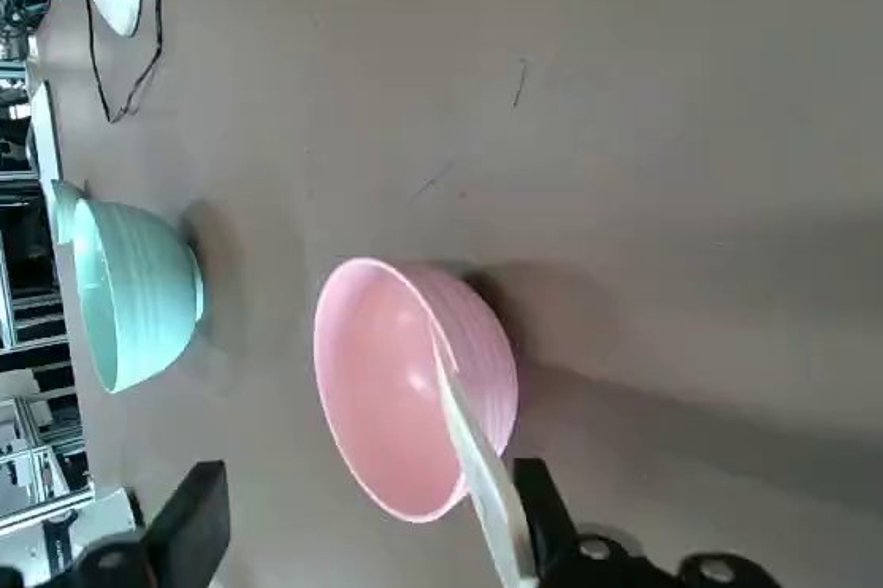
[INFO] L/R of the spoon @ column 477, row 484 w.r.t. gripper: right
